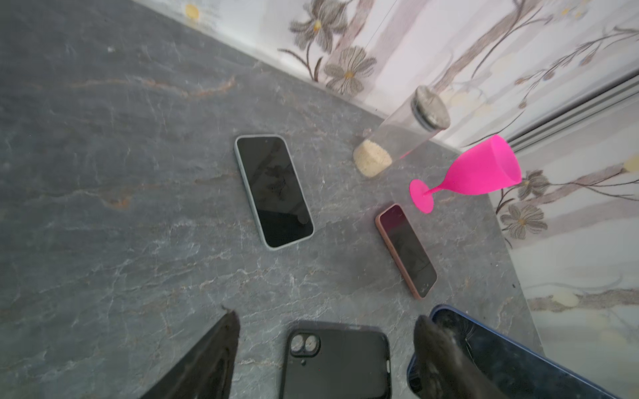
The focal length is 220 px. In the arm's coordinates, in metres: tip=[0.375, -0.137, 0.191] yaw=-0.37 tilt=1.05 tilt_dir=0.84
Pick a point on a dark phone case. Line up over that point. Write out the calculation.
Dark phone case: pixel (344, 373)
Spot straight below the gripper: (233, 323)
Offset right in the picture ~ 0.137 m
Offset up in the picture ~ -0.051 m
Picture right, in the arm's axes = (cos(yaw), sin(yaw)) = (cos(-0.37), sin(-0.37)) = (0.932, -0.362)
Picture up, in the arm's axes = (-sin(yaw), cos(yaw)) = (0.362, 0.932)
Move = offset right * picture right + offset up * picture up = 0.137 * (0.932, -0.362) + (-0.051) * (0.362, 0.932) = (0.109, -0.097) m
New position = tip + move = (0.375, -0.137) + (0.109, -0.097) = (0.484, -0.234) m
Length of the move = sqrt(0.109**2 + (-0.097)**2) = 0.146 m
Lined up to begin with (within 0.02 m)? 0.146 >= 0.02, so no
